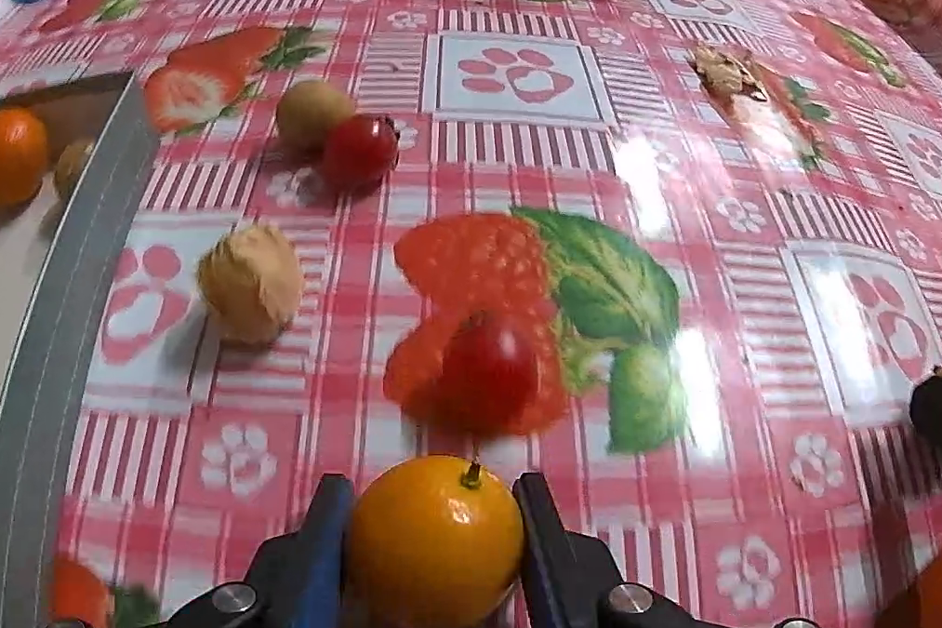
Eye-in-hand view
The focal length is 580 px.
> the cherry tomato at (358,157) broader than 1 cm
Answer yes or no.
Yes.
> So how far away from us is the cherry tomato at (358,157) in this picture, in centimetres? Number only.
17.2
